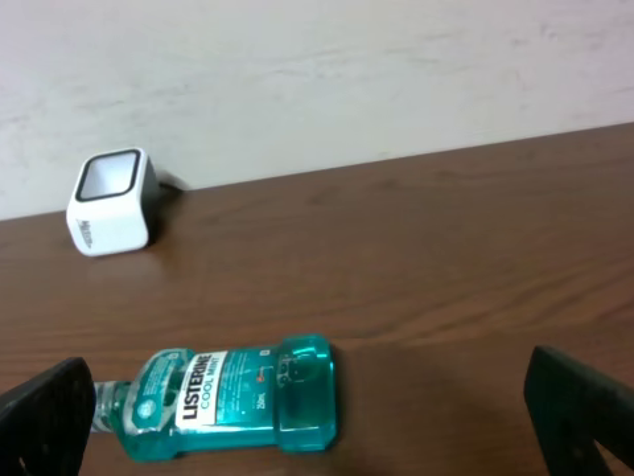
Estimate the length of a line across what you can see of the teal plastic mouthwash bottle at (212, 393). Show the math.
Real size ≈ 5.9 cm
Edge pixels: (210, 352), (216, 449)
Size in pixels = √((216 - 210)² + (449 - 352)²) = 97 px
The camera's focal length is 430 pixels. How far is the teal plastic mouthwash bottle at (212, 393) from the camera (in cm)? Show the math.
Distance from the camera = focal length · real size / size in pixels = 430 · 5.9 / 97 = 26.2 cm
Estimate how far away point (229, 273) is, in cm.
42.9
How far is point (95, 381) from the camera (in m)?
0.332
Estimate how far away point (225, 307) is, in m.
0.385
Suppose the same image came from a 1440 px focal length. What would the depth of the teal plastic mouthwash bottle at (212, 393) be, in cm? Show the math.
Distance from the camera = focal length · real size / size in pixels = 1440 · 5.9 / 97 = 87.6 cm
